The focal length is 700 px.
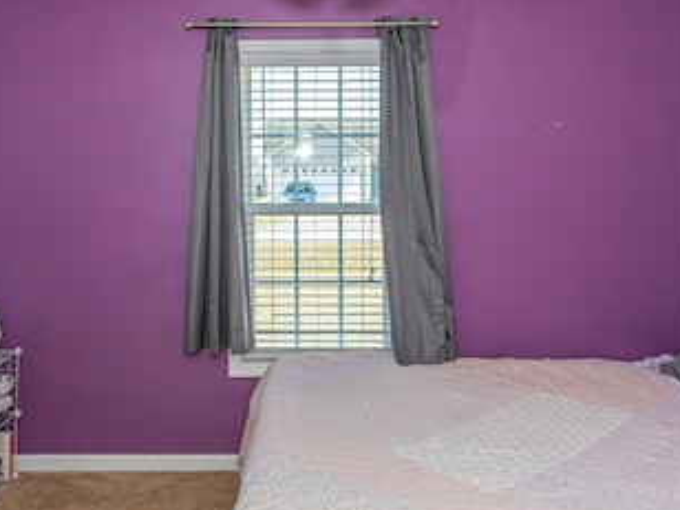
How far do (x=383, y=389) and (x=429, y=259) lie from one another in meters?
0.72

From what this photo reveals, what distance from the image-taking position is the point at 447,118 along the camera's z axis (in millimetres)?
3429

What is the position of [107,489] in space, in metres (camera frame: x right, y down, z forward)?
(-1.11, 1.09, 3.36)

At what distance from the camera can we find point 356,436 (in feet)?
7.96

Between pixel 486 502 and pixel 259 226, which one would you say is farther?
pixel 259 226

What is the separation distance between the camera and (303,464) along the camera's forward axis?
217 centimetres

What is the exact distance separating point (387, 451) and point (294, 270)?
148 centimetres

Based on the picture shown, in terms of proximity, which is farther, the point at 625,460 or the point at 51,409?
the point at 51,409

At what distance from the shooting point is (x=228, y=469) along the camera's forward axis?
3.58m

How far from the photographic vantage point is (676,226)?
11.6 ft

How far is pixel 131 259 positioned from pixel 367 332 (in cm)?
126

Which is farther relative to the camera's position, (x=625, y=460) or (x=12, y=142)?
(x=12, y=142)

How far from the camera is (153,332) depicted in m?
3.51

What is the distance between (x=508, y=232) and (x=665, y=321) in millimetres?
887

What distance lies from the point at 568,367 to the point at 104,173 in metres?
2.38

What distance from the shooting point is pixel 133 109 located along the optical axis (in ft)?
11.1

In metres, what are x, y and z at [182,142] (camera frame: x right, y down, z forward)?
(-0.79, -0.57, 3.40)

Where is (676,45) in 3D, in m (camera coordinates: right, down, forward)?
(1.65, -1.04, 3.44)

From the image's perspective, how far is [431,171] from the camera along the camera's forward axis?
10.9 feet

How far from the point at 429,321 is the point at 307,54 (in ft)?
4.72

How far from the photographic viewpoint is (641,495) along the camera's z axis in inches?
80.3
